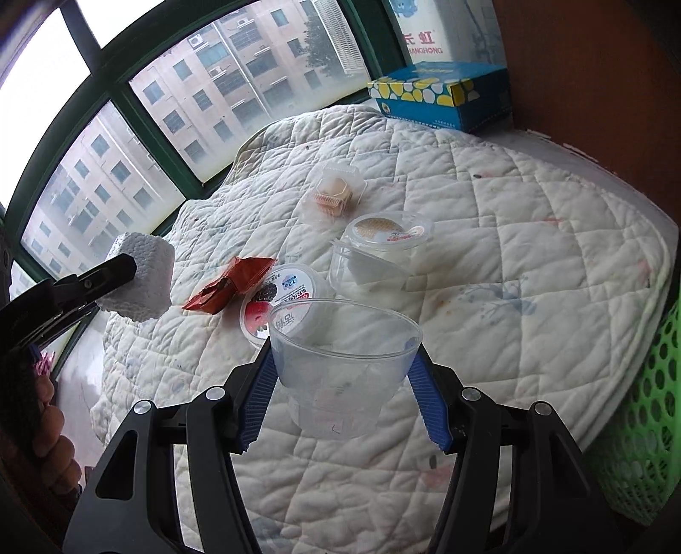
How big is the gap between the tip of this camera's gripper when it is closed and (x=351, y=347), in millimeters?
16

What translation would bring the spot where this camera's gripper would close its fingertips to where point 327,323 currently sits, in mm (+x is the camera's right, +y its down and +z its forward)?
(-10, -8, 27)

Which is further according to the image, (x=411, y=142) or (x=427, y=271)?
(x=411, y=142)

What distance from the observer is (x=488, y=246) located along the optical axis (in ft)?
0.647

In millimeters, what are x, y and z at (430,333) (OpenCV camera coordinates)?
(62, 41, 178)

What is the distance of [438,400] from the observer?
72 mm

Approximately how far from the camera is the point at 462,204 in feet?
0.774

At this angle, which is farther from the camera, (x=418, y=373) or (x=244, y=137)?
(x=244, y=137)

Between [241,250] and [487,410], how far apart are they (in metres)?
0.348

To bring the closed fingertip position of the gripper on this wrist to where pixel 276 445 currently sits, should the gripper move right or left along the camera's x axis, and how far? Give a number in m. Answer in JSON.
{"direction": "left", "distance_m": 0.052}

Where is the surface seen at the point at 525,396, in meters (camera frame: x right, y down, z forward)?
(0.114, 0.076, 0.123)

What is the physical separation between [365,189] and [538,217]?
0.203 m

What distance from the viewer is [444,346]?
0.168m

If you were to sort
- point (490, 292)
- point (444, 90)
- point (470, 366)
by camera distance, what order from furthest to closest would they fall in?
point (444, 90) > point (490, 292) > point (470, 366)

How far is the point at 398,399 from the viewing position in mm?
158

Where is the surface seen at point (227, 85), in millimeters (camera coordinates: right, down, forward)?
(-284, -465, 468)

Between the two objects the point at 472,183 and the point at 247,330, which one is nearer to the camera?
the point at 247,330

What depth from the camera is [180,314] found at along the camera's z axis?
318mm

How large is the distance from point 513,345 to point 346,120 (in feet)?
1.593

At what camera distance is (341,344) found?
148mm

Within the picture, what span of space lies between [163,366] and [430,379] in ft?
1.100

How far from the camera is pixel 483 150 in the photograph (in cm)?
27.2

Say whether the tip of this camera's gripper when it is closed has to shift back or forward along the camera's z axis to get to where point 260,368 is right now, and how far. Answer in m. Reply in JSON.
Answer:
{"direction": "back", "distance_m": 0.041}

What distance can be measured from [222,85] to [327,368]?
26.98 inches

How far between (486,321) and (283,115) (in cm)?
67.4

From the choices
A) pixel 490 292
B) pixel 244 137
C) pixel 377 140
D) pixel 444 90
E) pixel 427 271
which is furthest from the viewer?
pixel 244 137

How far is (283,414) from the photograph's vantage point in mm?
182
